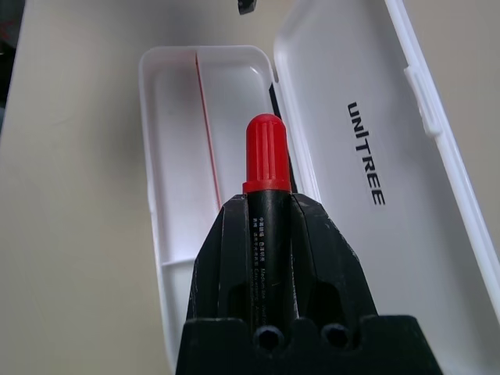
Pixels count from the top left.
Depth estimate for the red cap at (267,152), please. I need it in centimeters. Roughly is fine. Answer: 12 cm
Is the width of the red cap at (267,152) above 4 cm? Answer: No
